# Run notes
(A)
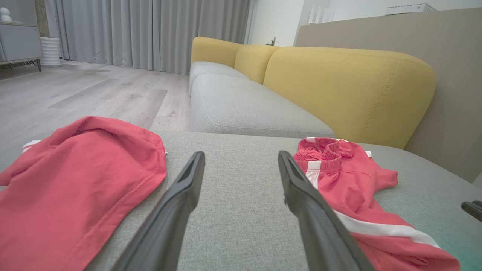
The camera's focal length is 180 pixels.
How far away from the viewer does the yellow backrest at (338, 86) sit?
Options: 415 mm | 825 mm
825 mm

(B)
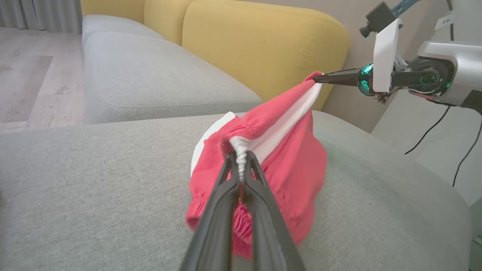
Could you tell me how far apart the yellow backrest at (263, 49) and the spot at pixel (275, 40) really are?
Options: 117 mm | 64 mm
64 mm

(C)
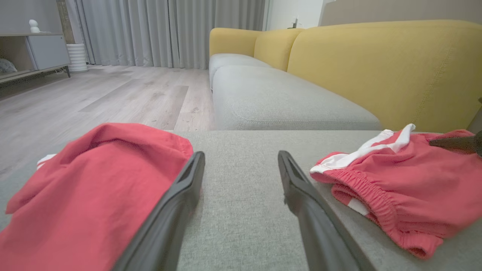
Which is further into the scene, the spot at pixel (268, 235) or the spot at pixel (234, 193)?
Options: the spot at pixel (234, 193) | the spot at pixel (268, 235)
the spot at pixel (234, 193)

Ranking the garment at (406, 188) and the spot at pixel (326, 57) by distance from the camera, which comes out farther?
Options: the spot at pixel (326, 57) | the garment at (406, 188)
the spot at pixel (326, 57)

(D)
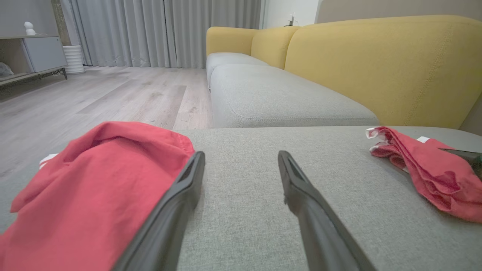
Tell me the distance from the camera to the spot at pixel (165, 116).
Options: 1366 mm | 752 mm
1366 mm

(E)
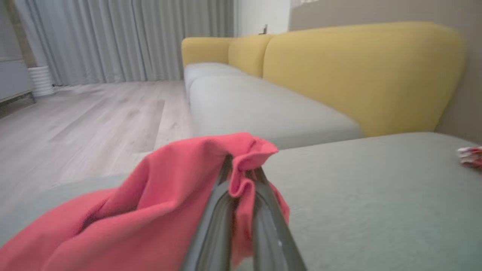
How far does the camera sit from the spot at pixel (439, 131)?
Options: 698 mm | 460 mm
698 mm

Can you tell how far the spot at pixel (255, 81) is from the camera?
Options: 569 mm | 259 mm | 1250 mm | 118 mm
1250 mm

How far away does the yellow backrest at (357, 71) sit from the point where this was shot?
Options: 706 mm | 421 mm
706 mm

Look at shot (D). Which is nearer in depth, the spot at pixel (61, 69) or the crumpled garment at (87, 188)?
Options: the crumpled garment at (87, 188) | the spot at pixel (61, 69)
the crumpled garment at (87, 188)

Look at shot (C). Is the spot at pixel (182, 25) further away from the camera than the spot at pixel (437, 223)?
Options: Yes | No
Yes

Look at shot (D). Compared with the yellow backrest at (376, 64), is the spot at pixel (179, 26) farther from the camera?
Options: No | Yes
Yes

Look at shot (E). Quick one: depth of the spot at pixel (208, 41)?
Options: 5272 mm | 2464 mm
2464 mm

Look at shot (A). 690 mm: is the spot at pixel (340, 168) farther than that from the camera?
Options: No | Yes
No

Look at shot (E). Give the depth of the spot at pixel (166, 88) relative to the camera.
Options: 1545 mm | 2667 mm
2667 mm

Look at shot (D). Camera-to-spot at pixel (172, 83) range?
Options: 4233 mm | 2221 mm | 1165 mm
2221 mm

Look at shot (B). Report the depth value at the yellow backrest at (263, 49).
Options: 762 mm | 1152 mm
762 mm

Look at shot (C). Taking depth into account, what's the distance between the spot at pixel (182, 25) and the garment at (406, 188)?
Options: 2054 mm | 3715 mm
3715 mm

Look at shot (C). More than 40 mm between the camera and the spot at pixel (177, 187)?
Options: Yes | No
Yes

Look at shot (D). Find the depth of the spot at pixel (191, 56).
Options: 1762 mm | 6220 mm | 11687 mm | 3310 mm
3310 mm

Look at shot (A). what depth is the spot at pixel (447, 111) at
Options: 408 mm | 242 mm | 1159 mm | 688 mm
688 mm

